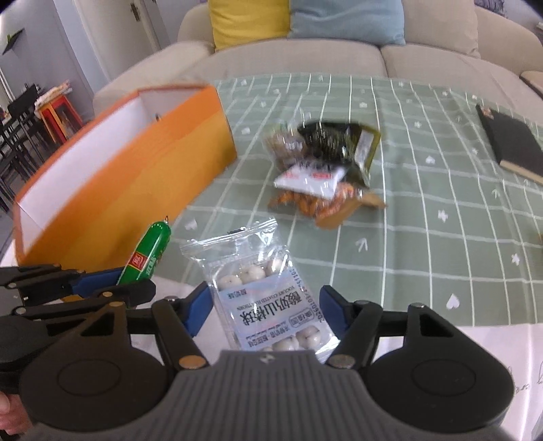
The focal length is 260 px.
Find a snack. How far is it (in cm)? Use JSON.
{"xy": [266, 308], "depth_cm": 12.3}
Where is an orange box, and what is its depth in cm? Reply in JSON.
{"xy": [134, 166], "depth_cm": 22.4}
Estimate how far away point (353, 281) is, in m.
0.211
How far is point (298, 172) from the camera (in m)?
0.258
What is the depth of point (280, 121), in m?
0.393
